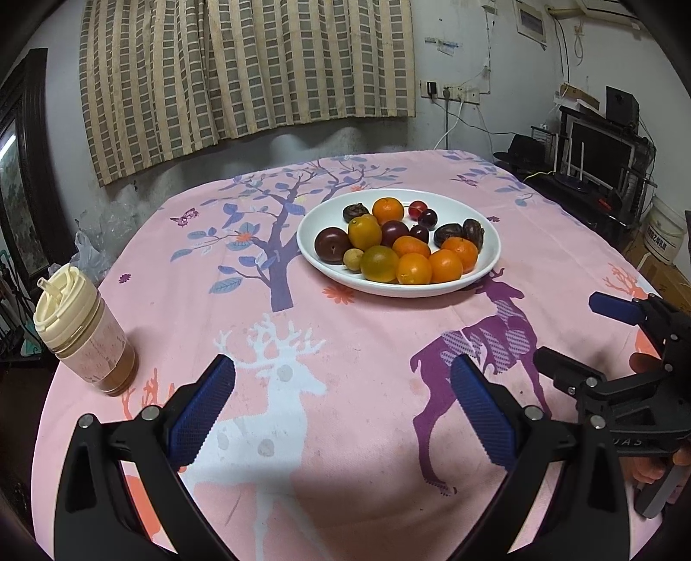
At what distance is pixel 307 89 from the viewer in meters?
0.790

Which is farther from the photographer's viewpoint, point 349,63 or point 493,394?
point 349,63

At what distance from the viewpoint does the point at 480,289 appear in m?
0.265

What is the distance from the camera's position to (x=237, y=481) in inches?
5.37

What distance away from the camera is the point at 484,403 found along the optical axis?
0.254 feet

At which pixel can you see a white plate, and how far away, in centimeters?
[486, 225], 31.5 centimeters

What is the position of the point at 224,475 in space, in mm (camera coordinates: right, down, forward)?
(-84, 136, 139)

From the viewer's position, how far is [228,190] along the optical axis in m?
0.550

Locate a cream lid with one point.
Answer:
(68,306)

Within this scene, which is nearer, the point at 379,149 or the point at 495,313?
the point at 495,313

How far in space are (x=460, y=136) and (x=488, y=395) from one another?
1.365 m

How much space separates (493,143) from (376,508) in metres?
1.544

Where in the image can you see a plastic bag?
[90, 253]

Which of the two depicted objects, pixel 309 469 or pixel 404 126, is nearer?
pixel 309 469

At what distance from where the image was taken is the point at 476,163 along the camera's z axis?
24.09 inches

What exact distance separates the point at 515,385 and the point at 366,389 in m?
0.127

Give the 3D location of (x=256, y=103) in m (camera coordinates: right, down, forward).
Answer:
(-0.305, -0.648, 0.756)

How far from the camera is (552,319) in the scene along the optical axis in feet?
0.715

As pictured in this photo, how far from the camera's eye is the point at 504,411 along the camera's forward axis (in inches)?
2.62

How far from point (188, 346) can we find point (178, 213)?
39.2 cm
